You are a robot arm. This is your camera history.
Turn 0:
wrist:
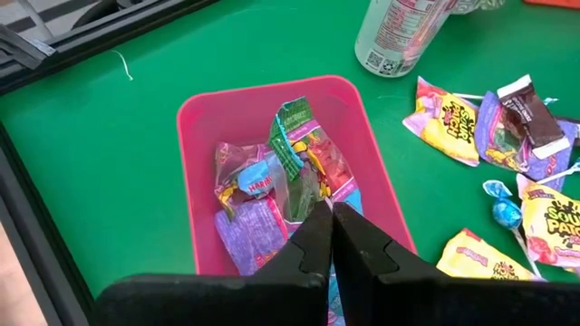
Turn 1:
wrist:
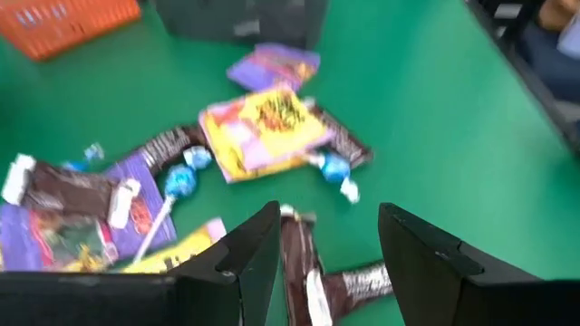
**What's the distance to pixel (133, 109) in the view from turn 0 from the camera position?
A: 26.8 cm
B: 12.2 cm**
A: 26.8 cm

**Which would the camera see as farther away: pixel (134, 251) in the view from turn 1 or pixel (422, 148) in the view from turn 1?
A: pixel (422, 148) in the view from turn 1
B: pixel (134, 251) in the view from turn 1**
A: pixel (422, 148) in the view from turn 1

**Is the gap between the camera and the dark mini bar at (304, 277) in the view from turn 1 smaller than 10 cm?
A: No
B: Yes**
A: No

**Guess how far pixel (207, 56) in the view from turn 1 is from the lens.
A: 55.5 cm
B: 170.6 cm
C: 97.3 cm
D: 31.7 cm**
D: 31.7 cm

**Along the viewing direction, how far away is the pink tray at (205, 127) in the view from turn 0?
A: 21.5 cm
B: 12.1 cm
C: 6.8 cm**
A: 21.5 cm

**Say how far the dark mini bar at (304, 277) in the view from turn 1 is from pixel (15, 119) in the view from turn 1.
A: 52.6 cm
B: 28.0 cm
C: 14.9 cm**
B: 28.0 cm

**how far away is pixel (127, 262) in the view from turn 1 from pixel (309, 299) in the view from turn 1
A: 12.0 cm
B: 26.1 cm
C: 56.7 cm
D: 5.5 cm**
A: 12.0 cm

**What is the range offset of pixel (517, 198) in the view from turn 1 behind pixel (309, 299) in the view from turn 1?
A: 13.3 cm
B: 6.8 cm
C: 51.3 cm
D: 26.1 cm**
B: 6.8 cm

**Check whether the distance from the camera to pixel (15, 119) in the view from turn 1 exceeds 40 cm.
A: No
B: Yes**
A: No

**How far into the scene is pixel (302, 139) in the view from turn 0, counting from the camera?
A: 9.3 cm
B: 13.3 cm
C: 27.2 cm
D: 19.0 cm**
B: 13.3 cm

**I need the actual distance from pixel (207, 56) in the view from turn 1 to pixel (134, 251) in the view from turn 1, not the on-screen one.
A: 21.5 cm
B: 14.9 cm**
A: 21.5 cm

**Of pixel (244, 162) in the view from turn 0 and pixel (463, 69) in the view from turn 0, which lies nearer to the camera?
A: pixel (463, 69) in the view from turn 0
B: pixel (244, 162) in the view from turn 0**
B: pixel (244, 162) in the view from turn 0

